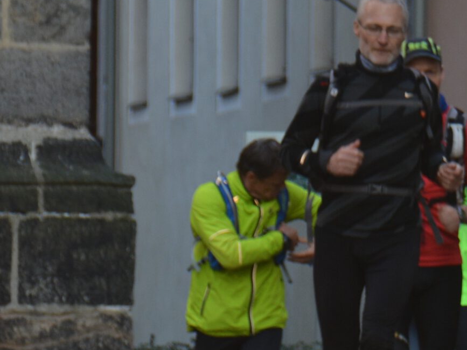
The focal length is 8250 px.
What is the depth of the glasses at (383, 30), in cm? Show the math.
Edge pixels: (361, 27), (405, 31)
Actual size ≈ 15.4 cm
Size in pixels = √((405 - 361)² + (31 - 27)²) = 44 px
Depth = focal length × actual size / size in pixels = 8250 × 15.4 / 44 = 2887.5 cm
